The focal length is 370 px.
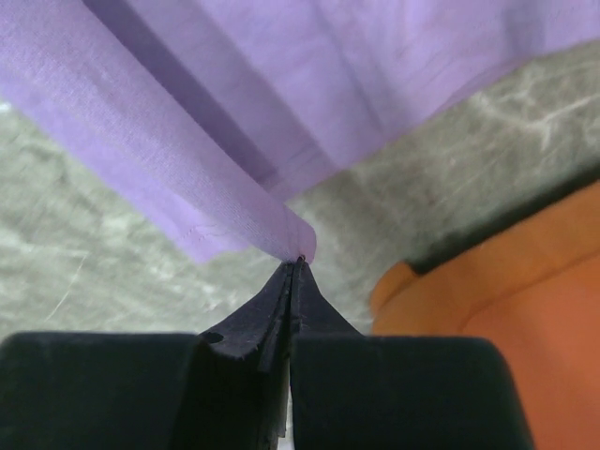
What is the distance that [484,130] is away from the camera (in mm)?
193

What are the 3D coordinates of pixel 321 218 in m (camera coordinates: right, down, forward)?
(0.008, -0.002, 0.214)

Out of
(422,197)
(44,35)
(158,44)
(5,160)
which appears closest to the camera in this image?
(44,35)

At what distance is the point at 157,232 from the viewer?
201 millimetres

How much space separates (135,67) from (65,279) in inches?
5.54

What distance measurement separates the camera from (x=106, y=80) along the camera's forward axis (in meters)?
0.13

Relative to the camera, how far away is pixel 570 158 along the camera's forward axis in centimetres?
21.5

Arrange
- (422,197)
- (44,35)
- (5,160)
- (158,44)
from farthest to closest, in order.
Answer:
(422,197) → (5,160) → (158,44) → (44,35)

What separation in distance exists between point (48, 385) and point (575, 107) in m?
0.24

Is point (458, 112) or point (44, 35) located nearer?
point (44, 35)

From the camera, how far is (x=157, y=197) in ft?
0.61

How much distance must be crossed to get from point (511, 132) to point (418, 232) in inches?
3.03

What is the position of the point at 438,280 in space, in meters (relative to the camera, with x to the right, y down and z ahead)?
(0.077, 0.034, 0.216)

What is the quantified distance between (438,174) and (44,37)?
0.18 metres

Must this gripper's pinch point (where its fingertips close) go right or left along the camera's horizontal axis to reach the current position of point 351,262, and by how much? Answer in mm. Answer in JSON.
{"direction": "right", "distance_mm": 34}

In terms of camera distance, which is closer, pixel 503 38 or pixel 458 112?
pixel 503 38

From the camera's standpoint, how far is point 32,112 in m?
0.15

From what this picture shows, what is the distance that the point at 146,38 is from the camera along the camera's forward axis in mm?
139

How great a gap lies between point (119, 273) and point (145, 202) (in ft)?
0.19

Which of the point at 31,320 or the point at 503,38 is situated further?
the point at 31,320

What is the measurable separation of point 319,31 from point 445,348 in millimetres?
145

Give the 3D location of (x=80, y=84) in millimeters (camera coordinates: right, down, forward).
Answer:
(-81, -49, 130)

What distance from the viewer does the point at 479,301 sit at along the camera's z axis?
0.20 meters

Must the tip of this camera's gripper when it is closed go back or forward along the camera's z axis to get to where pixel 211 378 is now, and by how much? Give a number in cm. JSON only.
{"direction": "back", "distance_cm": 10.9}

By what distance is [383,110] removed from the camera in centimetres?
17.6

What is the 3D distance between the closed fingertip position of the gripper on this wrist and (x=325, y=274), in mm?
100

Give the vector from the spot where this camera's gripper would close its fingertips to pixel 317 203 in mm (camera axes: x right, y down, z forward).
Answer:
(11, -29, 57)
